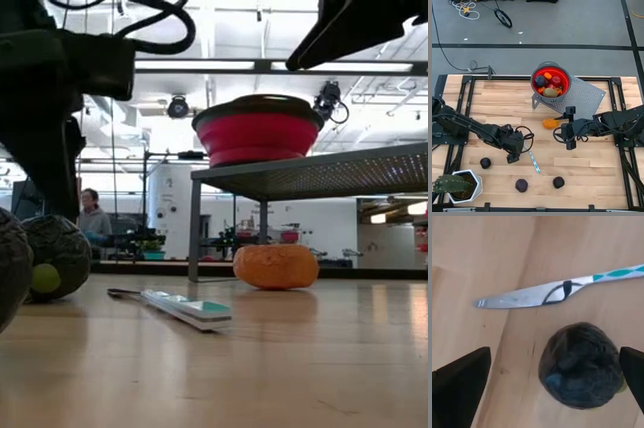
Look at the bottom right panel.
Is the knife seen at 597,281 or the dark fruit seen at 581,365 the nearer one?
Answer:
the dark fruit
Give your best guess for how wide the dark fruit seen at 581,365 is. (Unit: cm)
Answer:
5.7 centimetres
